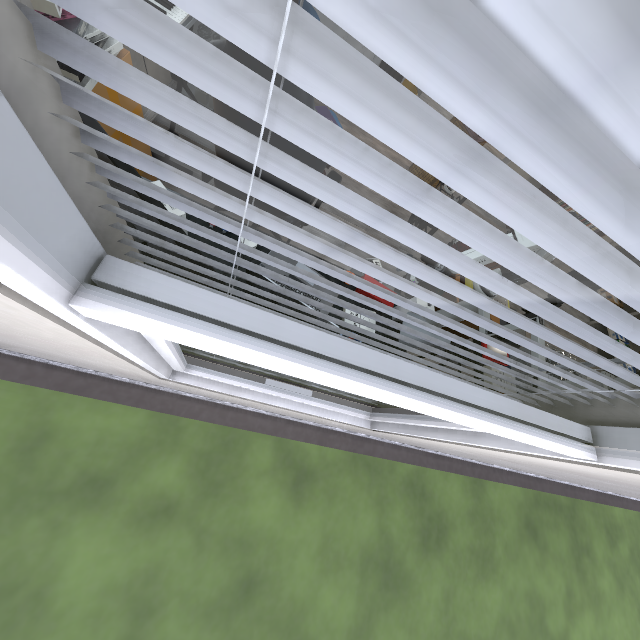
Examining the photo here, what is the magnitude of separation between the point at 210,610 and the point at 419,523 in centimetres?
146.0

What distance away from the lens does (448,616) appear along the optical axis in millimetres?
1807

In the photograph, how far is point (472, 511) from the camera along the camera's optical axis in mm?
2143

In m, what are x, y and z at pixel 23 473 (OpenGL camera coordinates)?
(-1.411, -0.731, -1.202)

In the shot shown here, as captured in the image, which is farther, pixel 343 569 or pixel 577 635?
pixel 577 635

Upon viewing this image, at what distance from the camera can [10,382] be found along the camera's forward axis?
1272 millimetres

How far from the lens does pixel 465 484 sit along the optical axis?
2194mm

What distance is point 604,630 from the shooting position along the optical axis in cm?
234.2

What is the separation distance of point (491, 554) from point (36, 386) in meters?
3.35

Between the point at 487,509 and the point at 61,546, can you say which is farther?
the point at 487,509

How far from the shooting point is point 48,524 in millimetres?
1188

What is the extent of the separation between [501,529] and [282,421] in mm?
2251

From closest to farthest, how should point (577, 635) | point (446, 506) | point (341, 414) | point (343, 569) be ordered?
point (341, 414), point (343, 569), point (446, 506), point (577, 635)

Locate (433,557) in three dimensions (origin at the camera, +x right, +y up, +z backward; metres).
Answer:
(0.849, -1.776, -1.889)

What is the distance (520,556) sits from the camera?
2.21m

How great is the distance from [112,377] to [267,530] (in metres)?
1.25

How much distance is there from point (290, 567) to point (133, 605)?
789mm

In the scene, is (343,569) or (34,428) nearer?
(34,428)

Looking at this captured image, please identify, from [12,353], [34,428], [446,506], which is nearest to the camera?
[12,353]

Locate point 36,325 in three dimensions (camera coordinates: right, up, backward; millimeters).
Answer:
(-288, -6, -256)

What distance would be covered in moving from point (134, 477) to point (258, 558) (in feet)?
2.77

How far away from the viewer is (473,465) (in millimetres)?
2139

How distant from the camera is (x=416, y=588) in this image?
5.822 ft
